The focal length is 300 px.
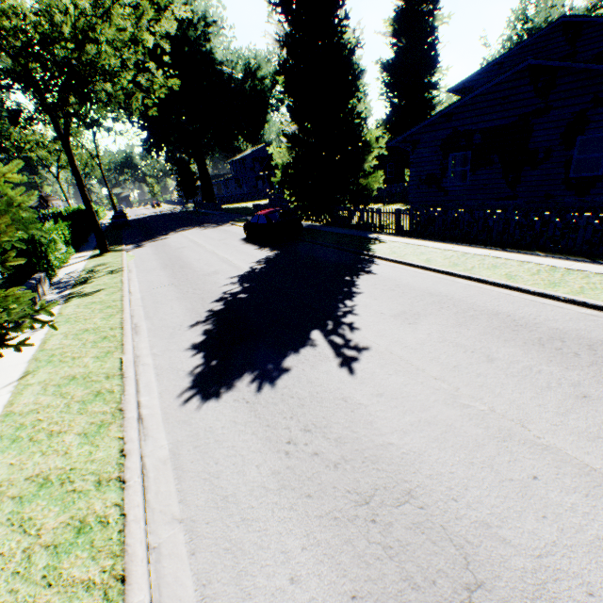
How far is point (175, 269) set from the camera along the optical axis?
1391 centimetres

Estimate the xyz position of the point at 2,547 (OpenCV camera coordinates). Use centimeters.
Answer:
(-309, 255, 312)

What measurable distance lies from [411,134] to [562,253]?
10627mm

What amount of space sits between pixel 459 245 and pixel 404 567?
37.7 feet

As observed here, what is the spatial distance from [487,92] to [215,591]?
19.0 meters

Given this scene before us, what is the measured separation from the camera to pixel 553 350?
17.2 ft

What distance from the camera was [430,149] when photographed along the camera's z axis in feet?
53.3

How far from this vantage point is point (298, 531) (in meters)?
3.04

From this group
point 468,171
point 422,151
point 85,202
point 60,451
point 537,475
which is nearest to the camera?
point 537,475

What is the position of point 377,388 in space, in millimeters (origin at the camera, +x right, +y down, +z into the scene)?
(1220, 1402, 4852)

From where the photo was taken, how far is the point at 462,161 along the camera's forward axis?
23.7 m

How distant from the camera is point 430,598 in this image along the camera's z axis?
2453 millimetres

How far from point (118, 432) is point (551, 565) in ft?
17.1

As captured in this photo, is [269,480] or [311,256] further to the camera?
[311,256]

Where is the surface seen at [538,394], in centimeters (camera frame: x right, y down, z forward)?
(341, 134, 434)

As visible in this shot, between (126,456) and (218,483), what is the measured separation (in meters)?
1.40

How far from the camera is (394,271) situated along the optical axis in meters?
10.1

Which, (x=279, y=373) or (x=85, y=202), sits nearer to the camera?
(x=279, y=373)

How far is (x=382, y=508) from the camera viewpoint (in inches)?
124

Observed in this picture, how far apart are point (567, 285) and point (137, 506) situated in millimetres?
9557

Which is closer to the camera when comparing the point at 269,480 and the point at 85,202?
the point at 269,480

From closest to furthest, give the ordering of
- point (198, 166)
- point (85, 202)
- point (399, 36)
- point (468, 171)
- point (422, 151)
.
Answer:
point (468, 171) → point (422, 151) → point (85, 202) → point (399, 36) → point (198, 166)

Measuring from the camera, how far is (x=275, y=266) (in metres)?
12.5
